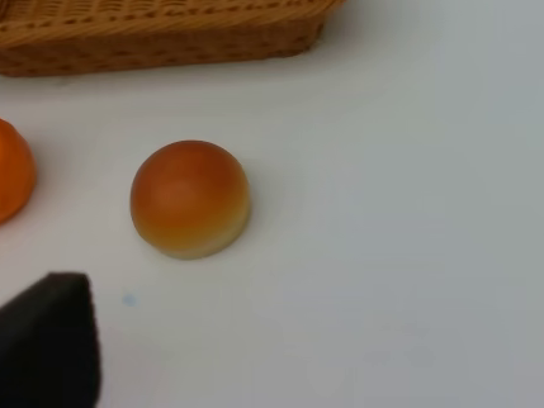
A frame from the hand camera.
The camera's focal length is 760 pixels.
- width (the red-yellow fruit at (189, 197)) (centimeters): 6.4
